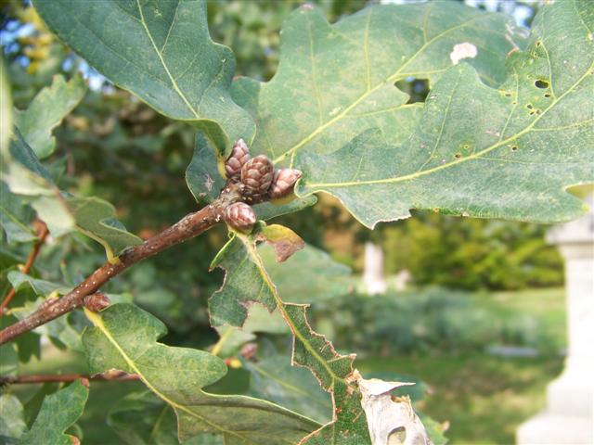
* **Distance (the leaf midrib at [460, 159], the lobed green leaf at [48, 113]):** 12.8 cm
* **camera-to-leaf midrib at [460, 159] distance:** 22.3 cm
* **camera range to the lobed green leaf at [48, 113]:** 30.6 cm
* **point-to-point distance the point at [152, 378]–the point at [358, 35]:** 8.8 cm
